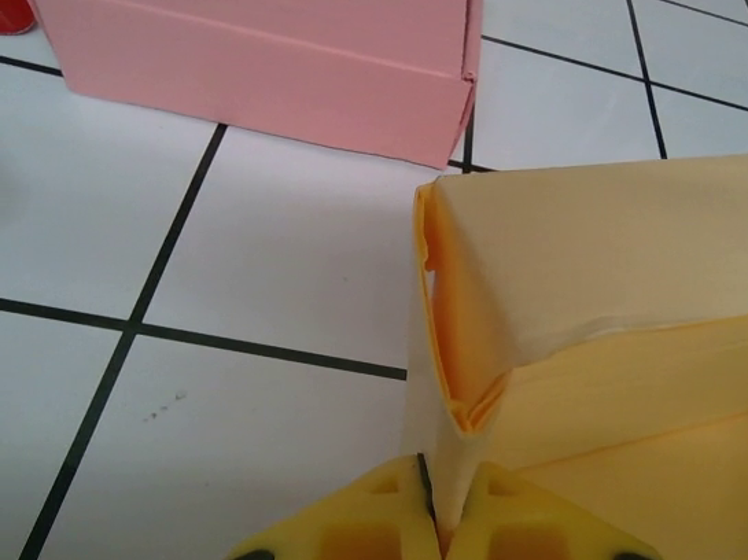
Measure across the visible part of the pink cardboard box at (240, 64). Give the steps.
Real size ≈ 15.1 cm
Opposite edges: (61, 64), (476, 64)
Size in the image = 476 - 61 = 415 px
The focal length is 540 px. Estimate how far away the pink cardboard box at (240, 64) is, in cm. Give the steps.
Distance from the camera = focal length × real size / size in the image = 540 × 15.1 / 415 = 19.6 cm
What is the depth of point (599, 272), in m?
0.09
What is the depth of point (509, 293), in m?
0.08
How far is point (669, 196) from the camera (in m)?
0.11
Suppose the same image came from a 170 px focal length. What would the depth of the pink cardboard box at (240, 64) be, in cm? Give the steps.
Distance from the camera = focal length × real size / size in the image = 170 × 15.1 / 415 = 6.2 cm
